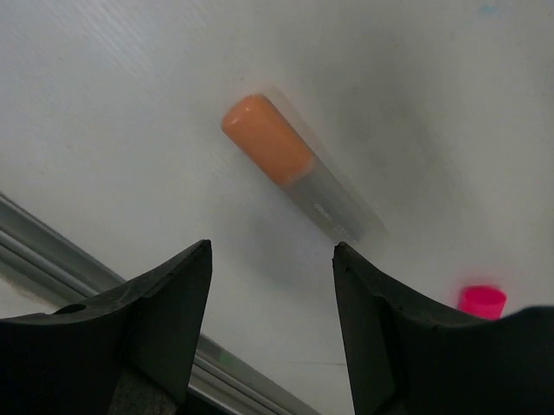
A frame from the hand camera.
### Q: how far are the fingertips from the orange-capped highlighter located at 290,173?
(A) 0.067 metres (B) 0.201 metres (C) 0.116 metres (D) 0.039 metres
D

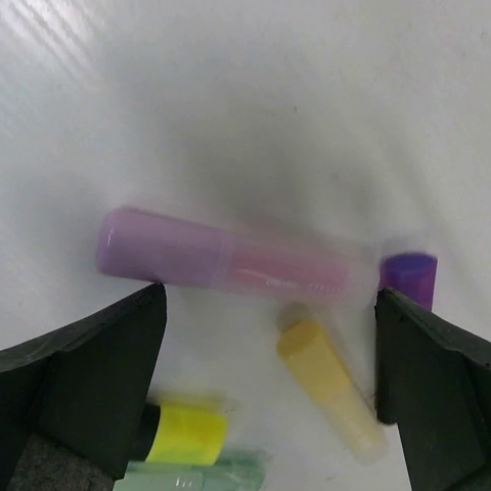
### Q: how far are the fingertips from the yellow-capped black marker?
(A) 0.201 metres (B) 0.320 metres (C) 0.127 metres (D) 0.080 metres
D

